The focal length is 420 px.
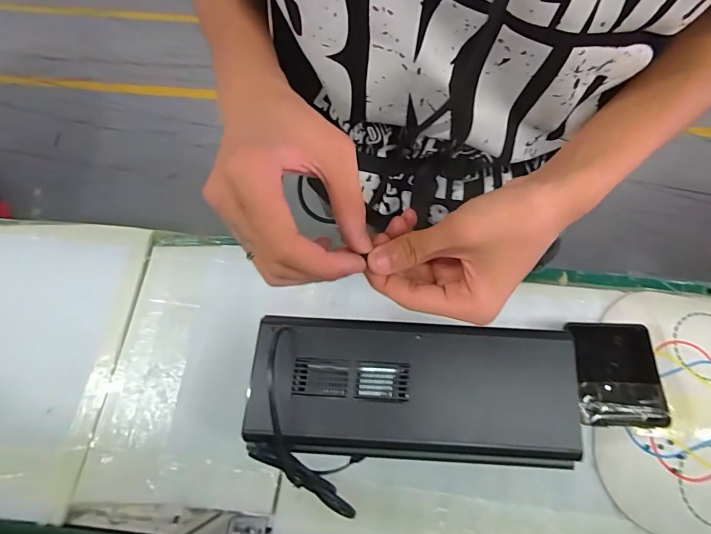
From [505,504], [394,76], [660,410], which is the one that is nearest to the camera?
[394,76]

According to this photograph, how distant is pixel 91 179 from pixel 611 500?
1917 mm

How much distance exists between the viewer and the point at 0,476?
2.221 ft

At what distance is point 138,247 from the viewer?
30.64 inches

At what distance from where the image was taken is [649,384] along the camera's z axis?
0.555 metres

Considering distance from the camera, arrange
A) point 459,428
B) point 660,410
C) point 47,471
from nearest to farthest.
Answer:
point 459,428
point 660,410
point 47,471

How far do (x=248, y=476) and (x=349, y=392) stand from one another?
268mm

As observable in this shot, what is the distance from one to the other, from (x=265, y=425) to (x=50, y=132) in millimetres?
1867

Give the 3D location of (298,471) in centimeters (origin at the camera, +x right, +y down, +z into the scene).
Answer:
(-5.7, 21.5, 47.6)

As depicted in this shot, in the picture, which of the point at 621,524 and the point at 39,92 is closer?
the point at 621,524

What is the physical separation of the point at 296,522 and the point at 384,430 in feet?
0.828

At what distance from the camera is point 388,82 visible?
11.05 inches

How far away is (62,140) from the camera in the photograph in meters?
1.783

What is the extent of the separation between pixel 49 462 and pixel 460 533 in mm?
585

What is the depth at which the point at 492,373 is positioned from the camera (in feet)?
1.536

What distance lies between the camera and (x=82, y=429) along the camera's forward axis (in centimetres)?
68.1

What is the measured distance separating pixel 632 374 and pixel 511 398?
0.249 m

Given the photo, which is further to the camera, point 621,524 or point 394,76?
point 621,524

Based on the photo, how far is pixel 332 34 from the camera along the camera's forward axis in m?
0.263

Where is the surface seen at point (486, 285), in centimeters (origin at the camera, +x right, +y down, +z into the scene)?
(7.9, 1.1, 24.6)

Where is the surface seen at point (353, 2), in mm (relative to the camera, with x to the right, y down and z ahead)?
(0, -157, 244)

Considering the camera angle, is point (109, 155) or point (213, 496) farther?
point (109, 155)

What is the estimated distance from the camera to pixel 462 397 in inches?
18.33
